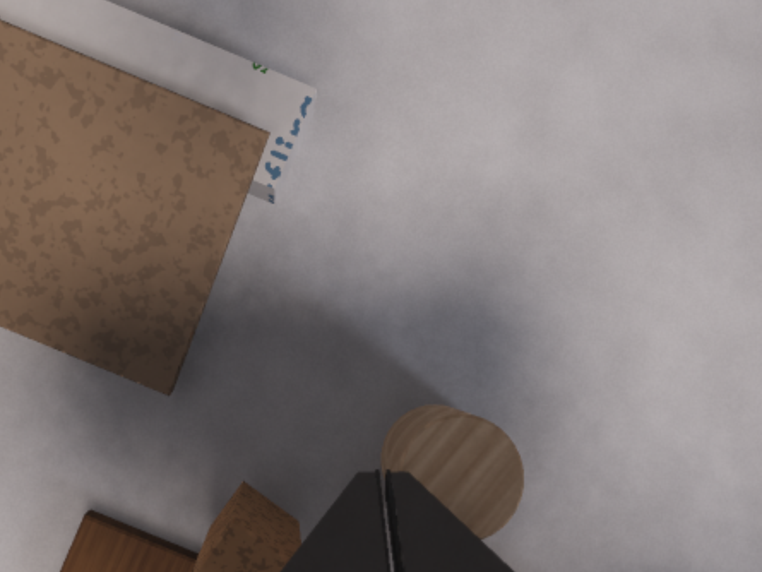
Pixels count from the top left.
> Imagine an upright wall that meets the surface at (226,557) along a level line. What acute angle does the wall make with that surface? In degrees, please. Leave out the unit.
90
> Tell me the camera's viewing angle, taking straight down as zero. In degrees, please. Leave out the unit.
9
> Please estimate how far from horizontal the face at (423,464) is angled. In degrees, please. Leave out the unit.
0
